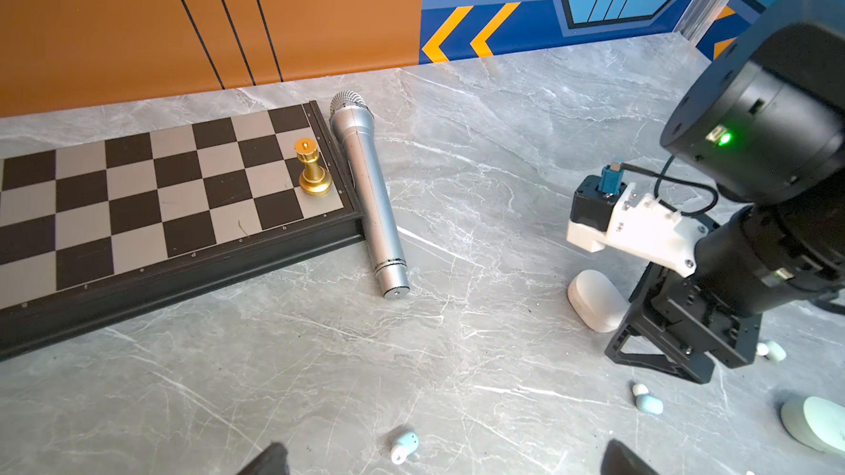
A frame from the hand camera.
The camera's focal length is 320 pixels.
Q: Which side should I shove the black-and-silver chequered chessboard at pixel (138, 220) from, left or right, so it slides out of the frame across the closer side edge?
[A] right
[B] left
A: [A] right
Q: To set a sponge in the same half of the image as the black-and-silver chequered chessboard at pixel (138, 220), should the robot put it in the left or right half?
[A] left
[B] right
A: [A] left
